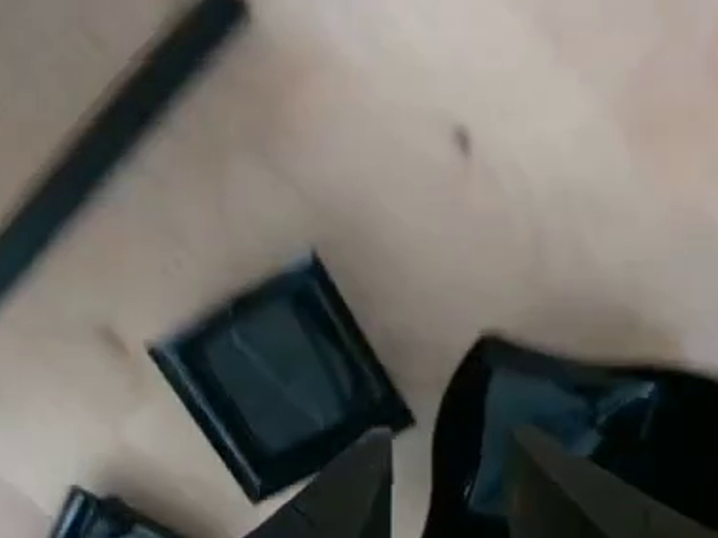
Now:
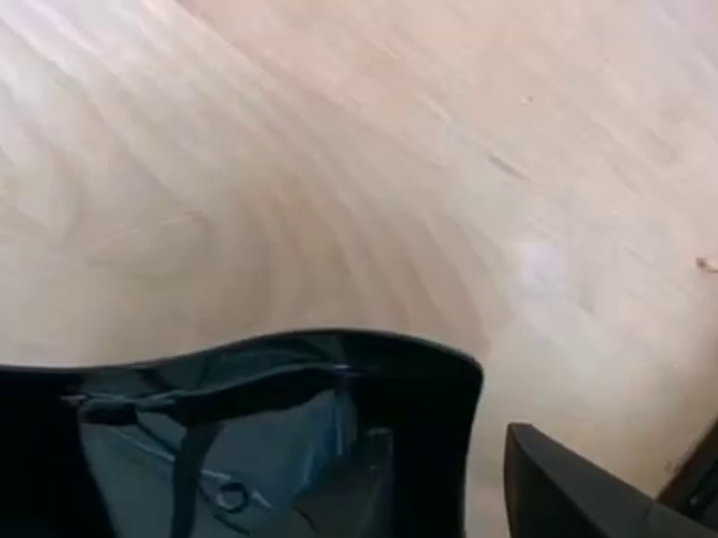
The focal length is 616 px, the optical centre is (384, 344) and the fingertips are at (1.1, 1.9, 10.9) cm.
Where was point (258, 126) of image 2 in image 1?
[656, 229]
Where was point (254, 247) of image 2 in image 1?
[629, 300]
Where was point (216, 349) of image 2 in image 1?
[616, 366]
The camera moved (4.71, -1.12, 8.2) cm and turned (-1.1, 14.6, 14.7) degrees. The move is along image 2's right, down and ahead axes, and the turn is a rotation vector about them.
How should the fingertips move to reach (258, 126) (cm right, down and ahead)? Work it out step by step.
In image 1: (656, 229)
Lens distortion: small
Corrected for the turn = (656, 229) rotated by (1.1, -14.6, -14.7) degrees = (450, 183)
Disparity in x = 450 − 258 = 192 px
Pixels from centre = 450 − 384 = 66 px
Depth = (focal length × move right − pixels from centre × move ahead) ÷ disparity = (616 × 4.71 − 66 × 8.2) ÷ 192 = (2901.36 − 541.2) ÷ 192 = 2360.16 ÷ 192 = 12.3 cm
Right of the camera = (x − centre x) × depth ÷ focal length = (258 − 384) × 12.3 ÷ 616 = -2.5 cm
Down from the camera = (y − centre y) × depth ÷ focal length = (126 − 344) × 12.3 ÷ 616 = -4.4 cm
Offset = (right, down, depth) − fingertips = (-2.5, -4.4, 12.3) − (1.1, 1.9, 10.9) = (-3.6, -6.3, 1.4) cm
Between the fingers? no
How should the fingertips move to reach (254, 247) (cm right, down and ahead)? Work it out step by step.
In image 1: (629, 300)
Lens distortion: small
Corrected for the turn = (629, 300) rotated by (1.1, -14.6, -14.7) degrees = (443, 253)
Disparity in x = 443 − 254 = 189 px
Pixels from centre = 443 − 384 = 59 px
Depth = (focal length × move right − pixels from centre × move ahead) ÷ disparity = (616 × 4.71 − 59 × 8.2) ÷ 189 = (2901.36 − 483.8) ÷ 189 = 2417.56 ÷ 189 = 12.8 cm
Right of the camera = (x − centre x) × depth ÷ focal length = (254 − 384) × 12.8 ÷ 616 = -2.7 cm
Down from the camera = (y − centre y) × depth ÷ focal length = (247 − 344) × 12.8 ÷ 616 = -2.0 cm
Offset = (right, down, depth) − fingertips = (-2.7, -2.0, 12.8) − (1.1, 1.9, 10.9) = (-3.8, -3.9, 1.9) cm
Between the fingers? no
